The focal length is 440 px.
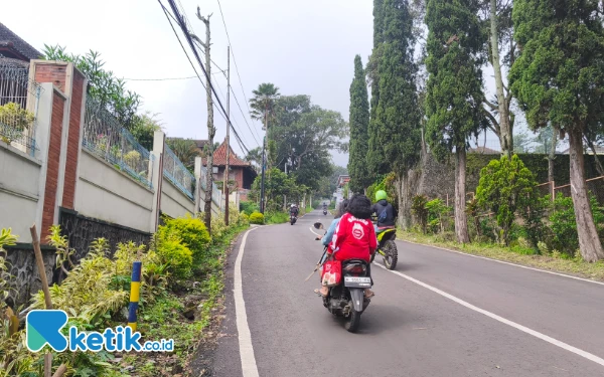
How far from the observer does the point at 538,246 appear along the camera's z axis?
1423 cm

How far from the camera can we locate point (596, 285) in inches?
340

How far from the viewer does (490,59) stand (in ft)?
70.2

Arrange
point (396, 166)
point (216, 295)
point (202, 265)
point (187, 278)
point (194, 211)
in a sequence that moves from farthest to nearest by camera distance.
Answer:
point (396, 166), point (194, 211), point (202, 265), point (187, 278), point (216, 295)

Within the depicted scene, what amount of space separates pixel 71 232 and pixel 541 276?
9.56 m

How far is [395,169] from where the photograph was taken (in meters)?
27.5

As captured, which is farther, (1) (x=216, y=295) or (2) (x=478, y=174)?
(2) (x=478, y=174)

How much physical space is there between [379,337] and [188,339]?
227 centimetres

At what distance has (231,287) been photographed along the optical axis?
328 inches

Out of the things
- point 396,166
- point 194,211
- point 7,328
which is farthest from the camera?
point 396,166

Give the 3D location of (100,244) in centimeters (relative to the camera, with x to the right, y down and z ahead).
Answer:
(-288, 80, 629)

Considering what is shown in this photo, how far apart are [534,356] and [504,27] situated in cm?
2111

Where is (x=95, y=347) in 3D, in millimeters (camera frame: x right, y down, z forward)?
(-1877, 1443, 3998)

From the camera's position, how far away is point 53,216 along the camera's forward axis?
24.1 feet

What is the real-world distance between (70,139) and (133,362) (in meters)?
5.05

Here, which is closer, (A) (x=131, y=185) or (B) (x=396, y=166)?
(A) (x=131, y=185)

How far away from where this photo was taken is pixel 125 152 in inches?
446

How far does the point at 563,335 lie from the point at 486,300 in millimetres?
1853

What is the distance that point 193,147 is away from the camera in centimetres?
2816

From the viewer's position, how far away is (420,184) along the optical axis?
2916 centimetres

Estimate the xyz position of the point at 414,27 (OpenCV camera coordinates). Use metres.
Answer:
(7.11, -10.20, 27.92)

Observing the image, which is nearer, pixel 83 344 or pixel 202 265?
pixel 83 344

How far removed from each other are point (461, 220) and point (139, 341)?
50.8 ft
